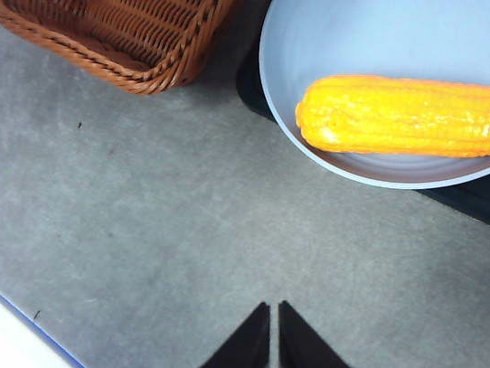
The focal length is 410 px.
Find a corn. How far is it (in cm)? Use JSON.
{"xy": [346, 113], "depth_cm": 24.3}
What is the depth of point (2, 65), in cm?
39.9
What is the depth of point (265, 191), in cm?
29.8
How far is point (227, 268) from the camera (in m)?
0.29
